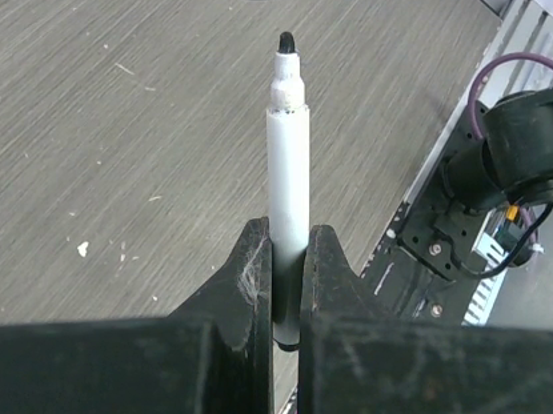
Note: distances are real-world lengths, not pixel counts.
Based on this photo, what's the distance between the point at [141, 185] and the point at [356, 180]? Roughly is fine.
193 mm

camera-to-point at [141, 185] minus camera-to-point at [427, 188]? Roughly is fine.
-89 mm

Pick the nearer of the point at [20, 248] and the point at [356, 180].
the point at [20, 248]

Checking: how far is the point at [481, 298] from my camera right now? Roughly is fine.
492 mm

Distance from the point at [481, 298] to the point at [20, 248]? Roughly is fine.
395 mm

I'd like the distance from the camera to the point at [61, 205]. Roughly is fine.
385 mm

